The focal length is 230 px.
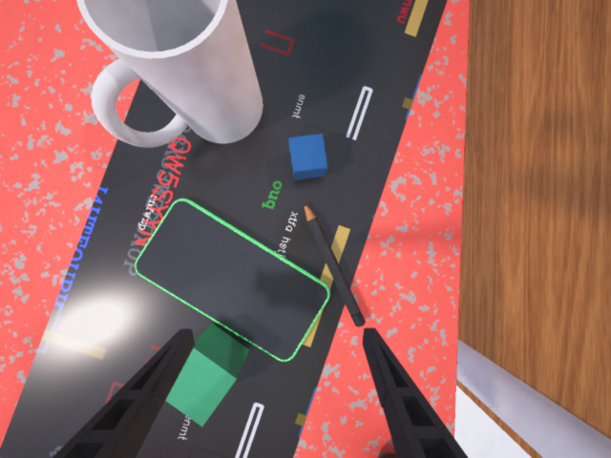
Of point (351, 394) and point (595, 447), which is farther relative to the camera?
point (595, 447)

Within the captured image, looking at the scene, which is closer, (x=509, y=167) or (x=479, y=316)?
(x=509, y=167)

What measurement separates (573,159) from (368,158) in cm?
44.5

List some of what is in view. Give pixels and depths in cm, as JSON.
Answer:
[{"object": "cube", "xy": [307, 156], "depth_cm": 17.2}, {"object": "mug", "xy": [180, 74], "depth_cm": 11.4}, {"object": "pencil", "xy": [334, 268], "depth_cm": 18.8}, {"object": "phone", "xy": [233, 280], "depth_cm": 18.7}, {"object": "block", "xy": [207, 374], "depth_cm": 15.4}]

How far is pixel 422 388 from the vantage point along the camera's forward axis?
19.7cm

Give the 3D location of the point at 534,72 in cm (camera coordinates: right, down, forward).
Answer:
(46.4, -31.9, 46.2)

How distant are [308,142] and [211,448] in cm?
26.3

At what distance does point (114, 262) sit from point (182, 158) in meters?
0.105

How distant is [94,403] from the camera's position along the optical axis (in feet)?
0.621

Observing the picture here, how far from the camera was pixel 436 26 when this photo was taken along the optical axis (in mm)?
205

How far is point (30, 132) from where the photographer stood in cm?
19.4

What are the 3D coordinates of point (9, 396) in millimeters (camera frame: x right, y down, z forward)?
(-244, 138, 188)

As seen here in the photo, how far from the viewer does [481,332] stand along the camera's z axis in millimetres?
557

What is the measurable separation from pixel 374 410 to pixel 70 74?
15.33 inches

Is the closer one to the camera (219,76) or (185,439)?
(219,76)

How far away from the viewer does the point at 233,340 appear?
0.628 ft

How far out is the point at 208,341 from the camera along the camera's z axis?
170 mm

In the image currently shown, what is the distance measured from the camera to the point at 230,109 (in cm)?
15.5
